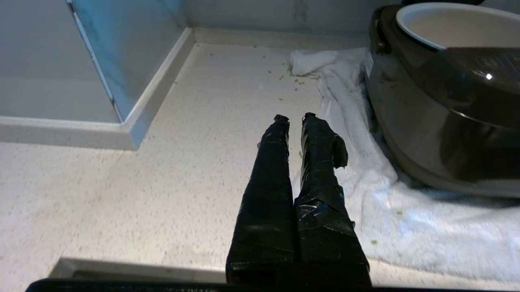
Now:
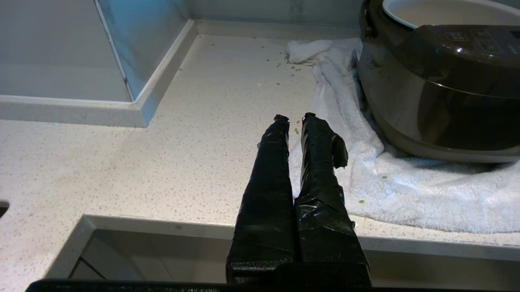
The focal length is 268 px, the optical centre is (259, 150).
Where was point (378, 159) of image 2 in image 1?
[391, 190]
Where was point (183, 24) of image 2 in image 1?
[179, 33]
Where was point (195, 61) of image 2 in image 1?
[191, 73]
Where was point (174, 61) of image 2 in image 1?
[168, 74]
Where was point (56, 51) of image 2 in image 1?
[34, 70]
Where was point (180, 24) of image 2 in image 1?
[176, 33]
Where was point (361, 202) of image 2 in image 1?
[374, 242]
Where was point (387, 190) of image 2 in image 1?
[402, 228]
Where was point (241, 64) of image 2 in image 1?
[241, 76]
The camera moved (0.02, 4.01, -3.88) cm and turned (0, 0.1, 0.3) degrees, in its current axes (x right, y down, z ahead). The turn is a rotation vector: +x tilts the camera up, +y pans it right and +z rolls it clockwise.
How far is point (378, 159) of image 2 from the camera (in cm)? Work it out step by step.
In image 1: (391, 190)
Lens distortion: small
Corrected for the turn = (391, 190) rotated by (0, -0.1, -0.3) degrees = (391, 189)
Disparity in y = 189 − 159 = 30 px
Pixels from centre = 189 − 150 = 39 px
Depth = (focal length × move down − pixels from centre × move ahead) ÷ disparity = (268 × 4.01 − 39 × (-3.88)) ÷ 30 = (1074.68 − (-151.32)) ÷ 30 = 1226 ÷ 30 = 40.9 cm
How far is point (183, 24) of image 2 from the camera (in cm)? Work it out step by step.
In image 1: (179, 33)
Lens distortion: small
Corrected for the turn = (179, 33) rotated by (0, -0.1, -0.3) degrees = (178, 33)
Disparity in y = 33 − 24 = 9 px, too small to triangulate
Depth by eye ≈ 64.7 cm
